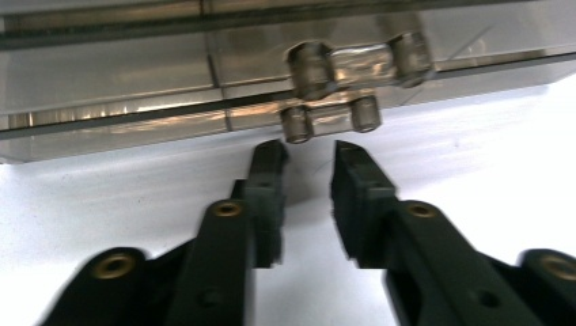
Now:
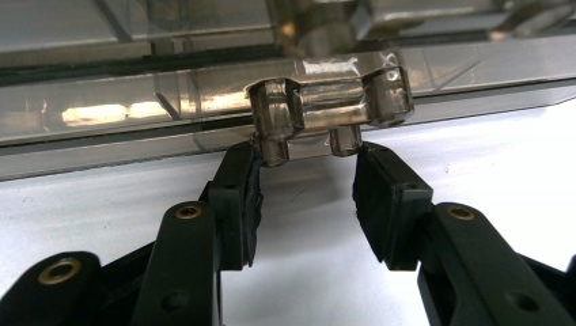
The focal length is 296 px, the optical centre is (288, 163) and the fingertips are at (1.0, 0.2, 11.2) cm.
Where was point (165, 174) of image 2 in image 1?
[193, 154]
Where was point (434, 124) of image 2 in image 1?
[443, 102]
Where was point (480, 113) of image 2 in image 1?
[487, 91]
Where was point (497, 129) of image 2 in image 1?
[503, 106]
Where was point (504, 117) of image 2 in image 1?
[509, 95]
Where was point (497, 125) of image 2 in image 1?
[503, 103]
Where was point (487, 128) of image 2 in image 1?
[493, 106]
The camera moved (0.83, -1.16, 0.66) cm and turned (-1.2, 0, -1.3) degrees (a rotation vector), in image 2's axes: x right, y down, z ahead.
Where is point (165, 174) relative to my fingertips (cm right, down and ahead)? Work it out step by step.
Match in image 1: (193, 154)
Lens distortion: small
Without the rotation = (193, 154) rotated by (1.2, 0, 1.3) degrees = (193, 146)
Parallax in x = 193 - 165 = 28 px
Pixels from centre = 193 - 288 = -95 px
Depth = (focal length × move right - pixels from centre × move ahead) / parallax = (296 × 0.83 - (-95) × 0.66) / 28 = (245.68 - (-62.7)) / 28 = 308.38 / 28 = 11.0 cm
Right of the camera = (x - centre x) × depth / focal length = (165 - 288) × 11.0 / 296 = -4.6 cm
Down from the camera = (y - centre y) × depth / focal length = (174 - 163) × 11.0 / 296 = 0.4 cm
Offset = (right, down, depth) - fingertips = (-4.6, 0.4, 11.0) - (1.0, 0.2, 11.2) = (-5.6, 0.2, -0.2) cm
Between the fingers? no
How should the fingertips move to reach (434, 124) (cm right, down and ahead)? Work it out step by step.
Match in image 1: (443, 102)
Lens distortion: small
Without the rotation = (443, 102) rotated by (1.2, 0, 1.3) degrees = (445, 99)
Parallax in y = 99 - 124 = -25 px
Pixels from centre = 99 - 163 = -64 px
Depth = (focal length × move down - pixels from centre × move ahead) / parallax = (296 × (-1.16) - (-64) × 0.66) / (-25) = (-343.36 - (-42.24)) / (-25) = -301.12 / (-25) = 12.0 cm
Right of the camera = (x - centre x) × depth / focal length = (434 - 288) × 12.0 / 296 = 5.9 cm
Down from the camera = (y - centre y) × depth / focal length = (124 - 163) × 12.0 / 296 = -1.6 cm
Offset = (right, down, depth) - fingertips = (5.9, -1.6, 12.0) - (1.0, 0.2, 11.2) = (4.9, -1.8, 0.8) cm
Between the fingers? maybe
